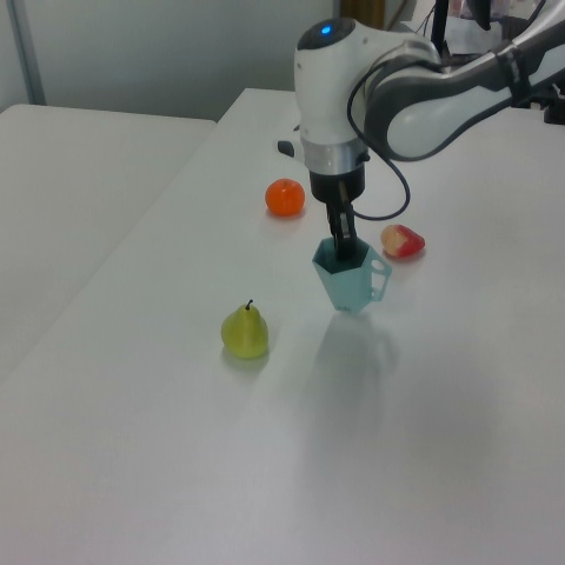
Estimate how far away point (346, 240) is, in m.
0.99
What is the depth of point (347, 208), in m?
0.98
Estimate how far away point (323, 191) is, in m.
0.97
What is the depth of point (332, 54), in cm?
83.3
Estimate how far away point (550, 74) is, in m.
0.76
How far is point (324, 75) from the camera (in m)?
0.85
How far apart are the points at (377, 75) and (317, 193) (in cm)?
19.5
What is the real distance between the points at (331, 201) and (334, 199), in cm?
0.7
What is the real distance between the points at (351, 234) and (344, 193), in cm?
5.8
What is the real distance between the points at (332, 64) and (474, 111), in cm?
17.0
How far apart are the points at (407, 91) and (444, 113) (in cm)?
4.7
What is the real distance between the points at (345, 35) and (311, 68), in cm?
5.3
